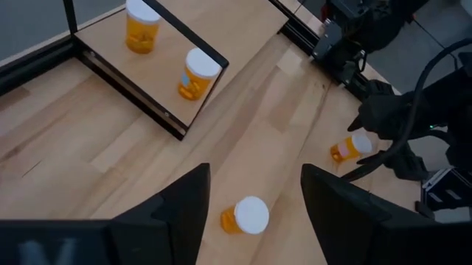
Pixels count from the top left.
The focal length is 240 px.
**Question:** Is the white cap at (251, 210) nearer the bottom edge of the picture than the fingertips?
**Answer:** yes

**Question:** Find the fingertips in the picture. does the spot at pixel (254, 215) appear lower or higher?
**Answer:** lower

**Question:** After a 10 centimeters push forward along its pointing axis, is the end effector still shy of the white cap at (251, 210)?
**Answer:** yes

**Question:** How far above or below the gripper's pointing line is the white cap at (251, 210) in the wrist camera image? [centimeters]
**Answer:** down: 13.5

